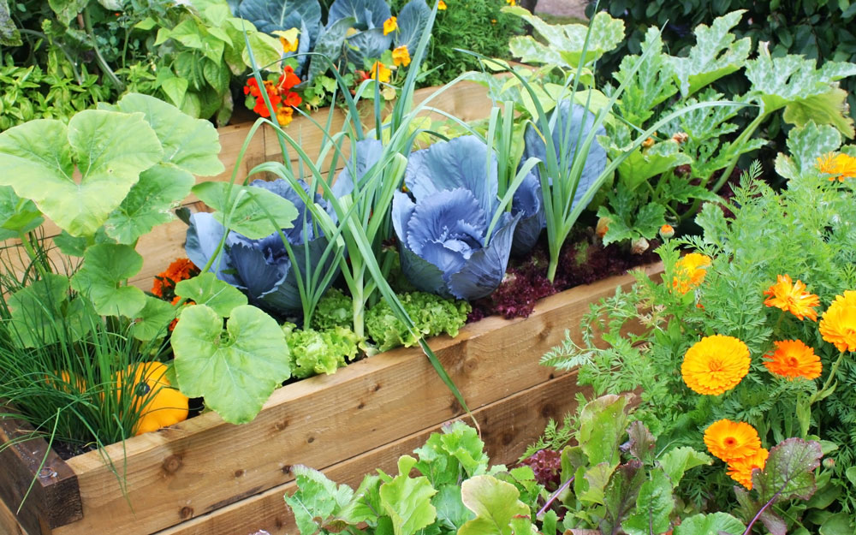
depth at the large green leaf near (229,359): 2.2 metres.
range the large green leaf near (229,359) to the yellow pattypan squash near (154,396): 0.2 metres.
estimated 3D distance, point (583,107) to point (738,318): 0.9 metres.
